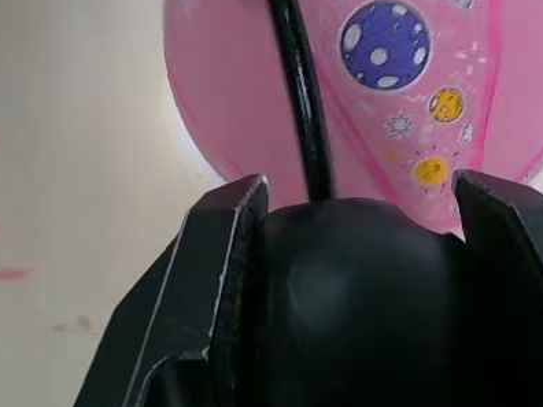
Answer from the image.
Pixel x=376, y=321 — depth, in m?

0.069 meters.

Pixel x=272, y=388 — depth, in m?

0.067 meters.

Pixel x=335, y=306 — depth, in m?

0.070 meters.

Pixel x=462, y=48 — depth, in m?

0.153 meters.

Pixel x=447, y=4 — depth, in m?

0.150 meters.

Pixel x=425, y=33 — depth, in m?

0.150 meters.

